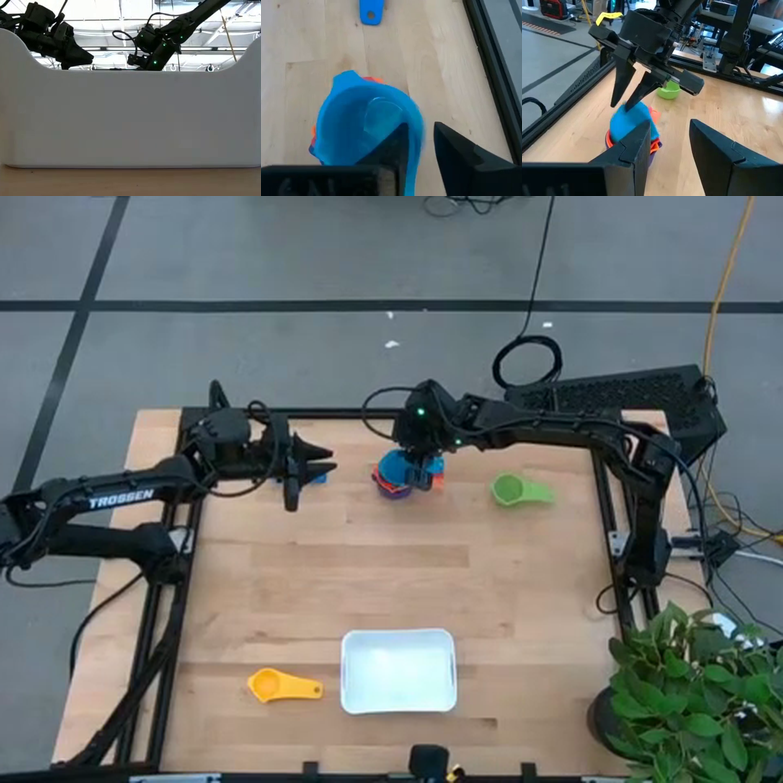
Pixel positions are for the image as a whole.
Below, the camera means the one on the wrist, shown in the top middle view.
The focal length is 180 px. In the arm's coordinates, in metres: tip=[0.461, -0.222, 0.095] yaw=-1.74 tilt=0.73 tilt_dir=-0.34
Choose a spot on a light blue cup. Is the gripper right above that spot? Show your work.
Light blue cup: at (366, 125)
Where the gripper would land: (399, 143)
Gap right in the image ≈ -0.035 m
Gap up in the image ≈ 0.011 m
Image right, in the arm's axes = (cos(yaw), sin(yaw)) = (cos(-1.74), sin(-1.74)) = (-0.168, -0.986)
Image up, in the arm's axes = (-sin(yaw), cos(yaw)) = (0.986, -0.168)
Move = gap right × image right + gap up × image up = -0.035 × (-0.168, -0.986) + 0.011 × (0.986, -0.168) = (0.017, 0.033) m
New position = tip + move = (0.461, -0.222) + (0.017, 0.033) = (0.478, -0.189) m
Length of the move = √(0.017² + 0.033²) = 0.037 m
Lined up (within 0.02 m)? 0.037 ≥ 0.02, so no
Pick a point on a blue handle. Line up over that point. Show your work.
Blue handle: at (370, 11)
Where the gripper would land: (399, 143)
Gap right in the image ≈ -0.042 m
Gap up in the image ≈ 0.167 m
Image right, in the arm's axes = (cos(yaw), sin(yaw)) = (cos(-1.74), sin(-1.74)) = (-0.168, -0.986)
Image up, in the arm's axes = (-sin(yaw), cos(yaw)) = (0.986, -0.168)
Move = gap right × image right + gap up × image up = -0.042 × (-0.168, -0.986) + 0.167 × (0.986, -0.168) = (0.172, 0.013) m
New position = tip + move = (0.461, -0.222) + (0.172, 0.013) = (0.633, -0.209) m
Length of the move = √(0.172² + 0.013²) = 0.172 m
Already lined up (within 0.02 m)? 0.172 ≥ 0.02, so no
